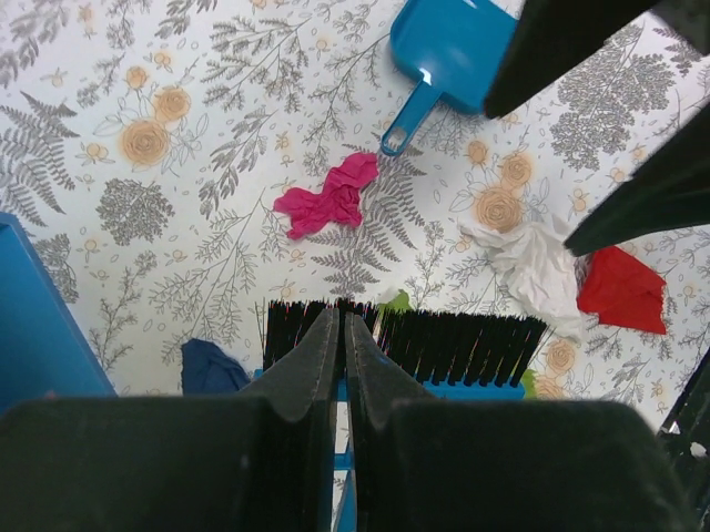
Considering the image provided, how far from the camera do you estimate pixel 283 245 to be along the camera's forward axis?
374mm

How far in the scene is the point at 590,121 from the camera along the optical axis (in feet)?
1.31

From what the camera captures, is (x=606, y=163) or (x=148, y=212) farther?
(x=606, y=163)

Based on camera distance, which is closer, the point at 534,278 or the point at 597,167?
the point at 534,278

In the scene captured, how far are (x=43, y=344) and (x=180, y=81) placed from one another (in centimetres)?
24.7

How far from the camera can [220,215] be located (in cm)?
37.2

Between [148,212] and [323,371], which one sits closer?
[323,371]

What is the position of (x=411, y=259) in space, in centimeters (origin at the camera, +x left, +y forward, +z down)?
(-5.7, 38.2, -0.9)

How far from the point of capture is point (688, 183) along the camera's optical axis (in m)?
0.14

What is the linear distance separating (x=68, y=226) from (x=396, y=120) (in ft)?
0.95

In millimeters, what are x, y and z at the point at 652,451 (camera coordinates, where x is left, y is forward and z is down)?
(-22, 31, 13)

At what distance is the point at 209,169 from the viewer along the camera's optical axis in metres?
0.37

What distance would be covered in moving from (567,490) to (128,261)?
1.280ft

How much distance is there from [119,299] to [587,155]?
1.426ft

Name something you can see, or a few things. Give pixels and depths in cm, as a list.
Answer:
- dustpan [450, 49]: 39.1 cm
- bristles [404, 334]: 15.3 cm
- magenta scrap [327, 204]: 36.7 cm

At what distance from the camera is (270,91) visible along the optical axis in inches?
14.97

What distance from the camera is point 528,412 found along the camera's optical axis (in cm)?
3.3

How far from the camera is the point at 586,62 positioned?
40.3 cm
